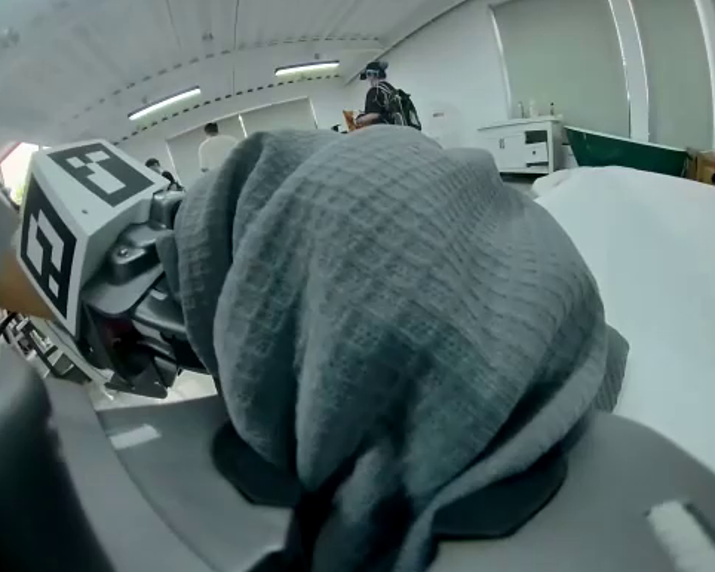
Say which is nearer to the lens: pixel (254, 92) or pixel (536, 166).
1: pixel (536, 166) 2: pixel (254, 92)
1: pixel (536, 166)
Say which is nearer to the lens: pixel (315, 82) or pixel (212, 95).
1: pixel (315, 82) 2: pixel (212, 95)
2: pixel (212, 95)
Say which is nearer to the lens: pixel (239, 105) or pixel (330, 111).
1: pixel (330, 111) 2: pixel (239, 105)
2: pixel (239, 105)
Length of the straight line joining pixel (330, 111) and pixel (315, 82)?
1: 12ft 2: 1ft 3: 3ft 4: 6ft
3: 3ft
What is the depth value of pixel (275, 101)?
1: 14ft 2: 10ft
1: 14ft
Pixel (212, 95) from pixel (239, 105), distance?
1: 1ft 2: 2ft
2: 2ft
